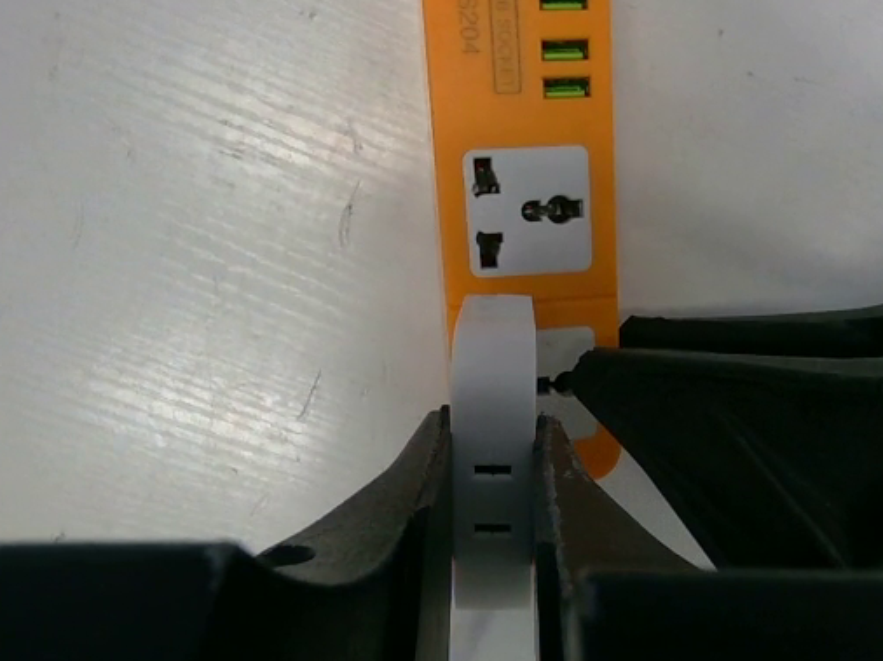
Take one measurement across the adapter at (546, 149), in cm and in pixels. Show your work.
Actual span ≈ 4.8 cm
Endpoints: (434, 151), (612, 148)
Span in pixels = √((612 − 434)² + (151 − 148)²) = 178 px
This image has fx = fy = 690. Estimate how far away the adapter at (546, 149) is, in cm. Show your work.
Depth = focal length × actual span / span in pixels = 690 × 4.8 / 178 = 18.6 cm
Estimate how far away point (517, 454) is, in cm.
13.0
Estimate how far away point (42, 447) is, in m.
0.205
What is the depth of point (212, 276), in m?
0.203
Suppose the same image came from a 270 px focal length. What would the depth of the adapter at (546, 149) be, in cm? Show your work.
Depth = focal length × actual span / span in pixels = 270 × 4.8 / 178 = 7.3 cm
